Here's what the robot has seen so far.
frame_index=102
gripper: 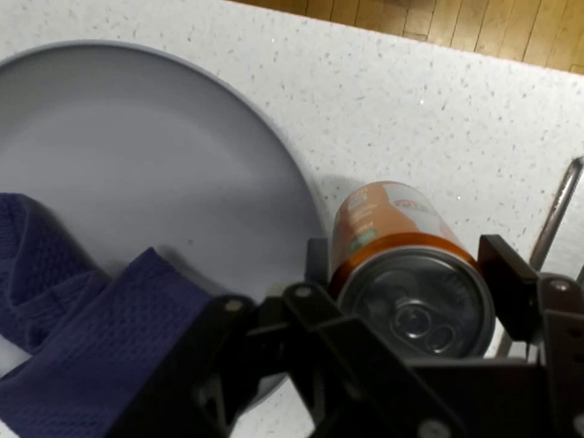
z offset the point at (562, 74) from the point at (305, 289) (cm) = 12.1
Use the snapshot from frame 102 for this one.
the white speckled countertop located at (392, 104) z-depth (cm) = 26.0
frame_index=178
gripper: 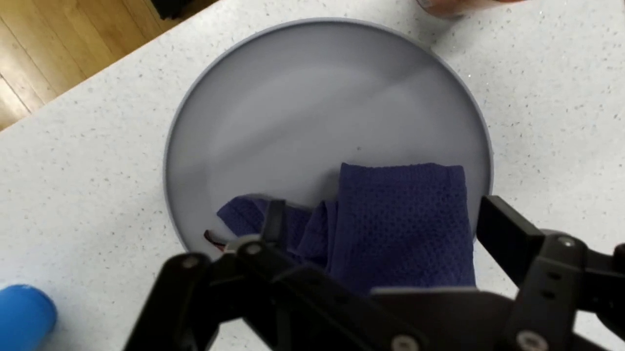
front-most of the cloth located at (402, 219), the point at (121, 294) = cloth located at (402, 219)
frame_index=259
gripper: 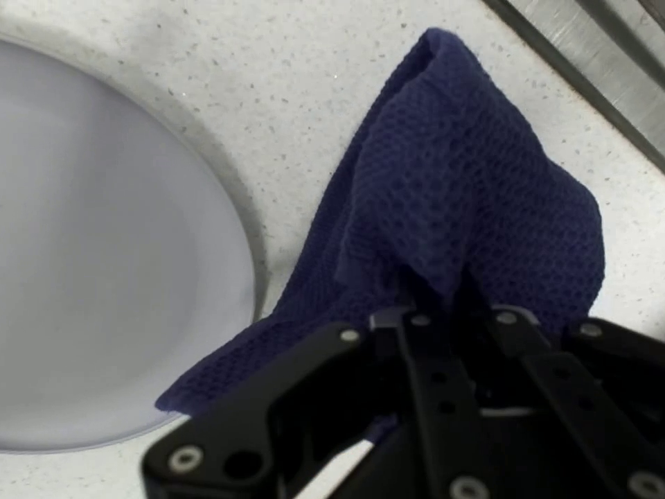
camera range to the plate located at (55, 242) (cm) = 27.3
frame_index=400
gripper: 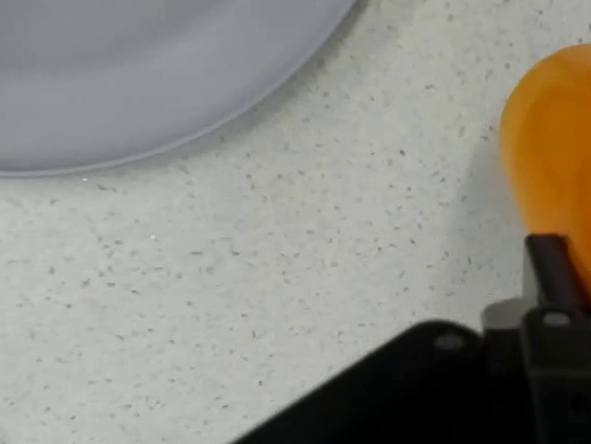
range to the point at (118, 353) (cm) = 35.1
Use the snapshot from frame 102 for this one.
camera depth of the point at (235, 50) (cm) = 26.1
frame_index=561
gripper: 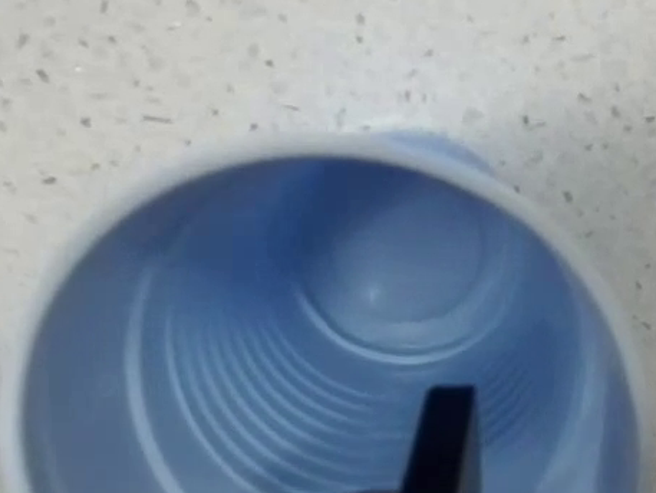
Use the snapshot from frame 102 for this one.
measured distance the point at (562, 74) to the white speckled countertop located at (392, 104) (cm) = 9.8
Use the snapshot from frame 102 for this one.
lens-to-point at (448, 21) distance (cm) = 101.7
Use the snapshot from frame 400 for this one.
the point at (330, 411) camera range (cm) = 10.3
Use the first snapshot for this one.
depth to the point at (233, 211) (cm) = 28.6
